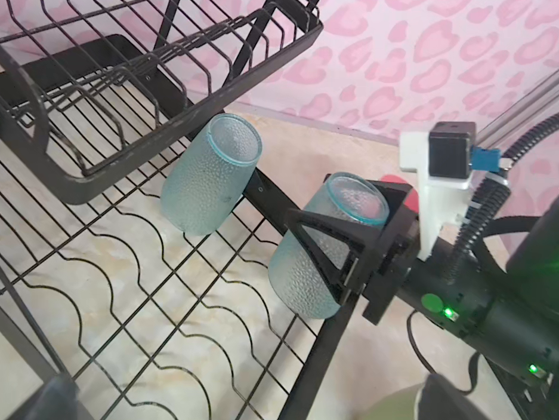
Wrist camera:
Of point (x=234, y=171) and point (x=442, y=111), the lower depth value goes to point (x=234, y=171).
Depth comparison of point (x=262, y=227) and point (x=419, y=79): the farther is point (x=419, y=79).
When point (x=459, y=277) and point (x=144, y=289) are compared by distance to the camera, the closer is point (x=459, y=277).
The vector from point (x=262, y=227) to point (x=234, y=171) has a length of 140 millimetres.
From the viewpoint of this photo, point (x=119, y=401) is 331 millimetres away.
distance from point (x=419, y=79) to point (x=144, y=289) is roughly 571 millimetres
